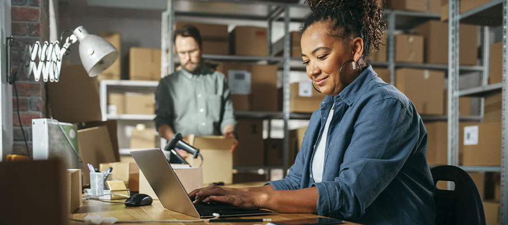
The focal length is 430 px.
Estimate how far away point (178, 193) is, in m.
1.048
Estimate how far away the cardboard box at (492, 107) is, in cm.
293.4
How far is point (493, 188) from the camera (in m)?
3.223
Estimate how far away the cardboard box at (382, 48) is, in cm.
386.9
